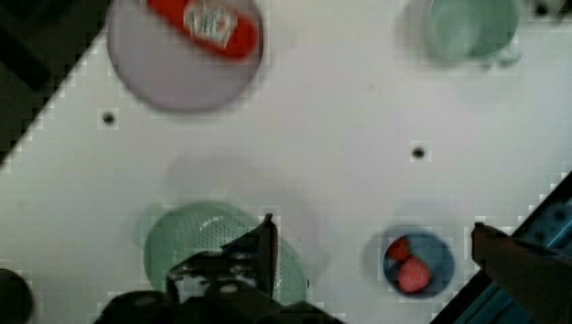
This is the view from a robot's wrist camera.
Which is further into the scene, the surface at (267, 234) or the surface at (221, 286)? The surface at (267, 234)
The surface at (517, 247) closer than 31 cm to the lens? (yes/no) Yes
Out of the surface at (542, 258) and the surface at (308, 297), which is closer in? The surface at (542, 258)
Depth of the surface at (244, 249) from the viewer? 13.0 cm
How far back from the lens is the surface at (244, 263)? 11.8 cm
